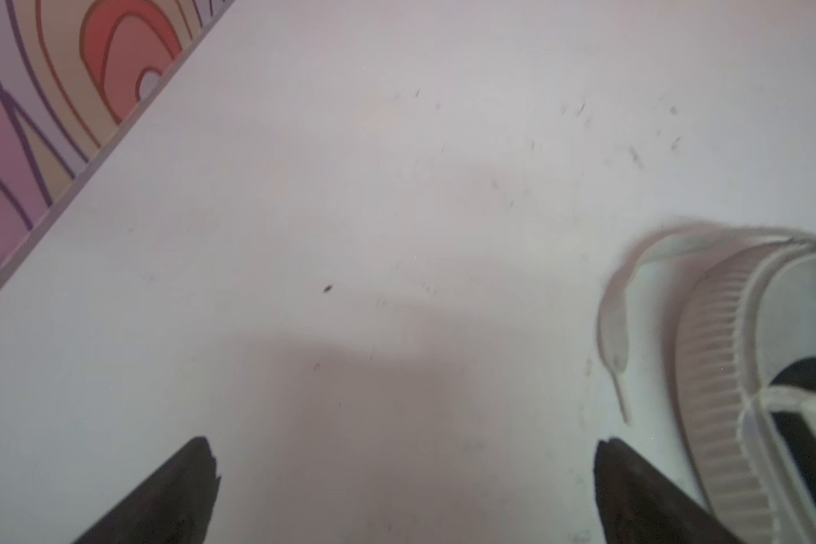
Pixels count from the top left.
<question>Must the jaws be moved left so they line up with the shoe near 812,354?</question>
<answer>no</answer>
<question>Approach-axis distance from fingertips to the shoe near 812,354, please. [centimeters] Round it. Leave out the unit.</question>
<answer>4</answer>
